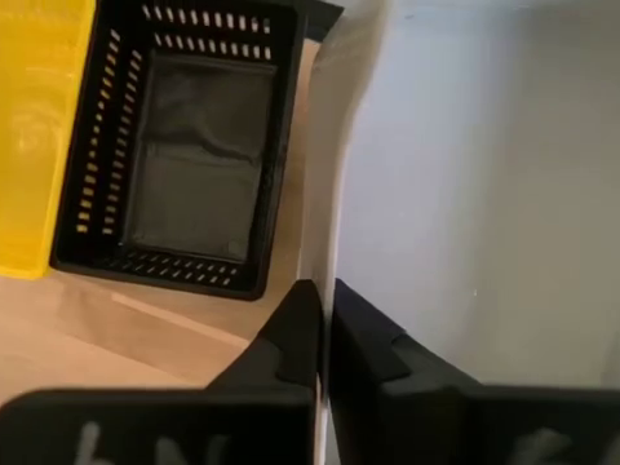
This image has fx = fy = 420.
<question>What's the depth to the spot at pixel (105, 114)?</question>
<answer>227 millimeters</answer>
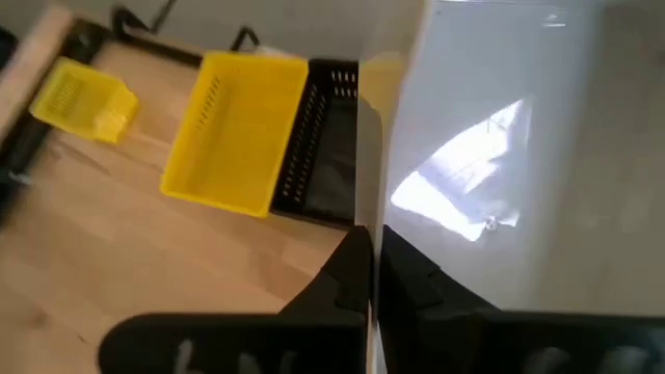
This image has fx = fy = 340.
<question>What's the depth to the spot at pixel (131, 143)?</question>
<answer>600 millimeters</answer>
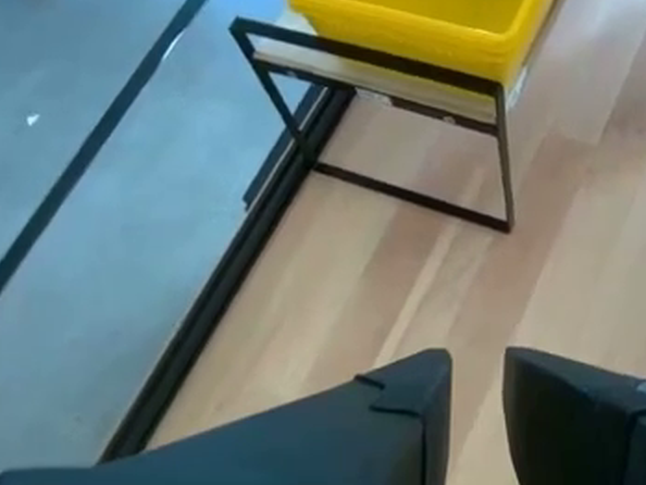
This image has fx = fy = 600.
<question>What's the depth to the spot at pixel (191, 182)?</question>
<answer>1806 millimeters</answer>
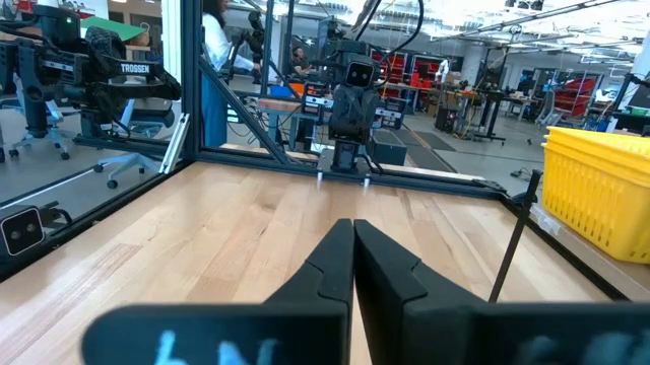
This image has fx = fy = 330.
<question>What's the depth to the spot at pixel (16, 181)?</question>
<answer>2313 millimeters</answer>
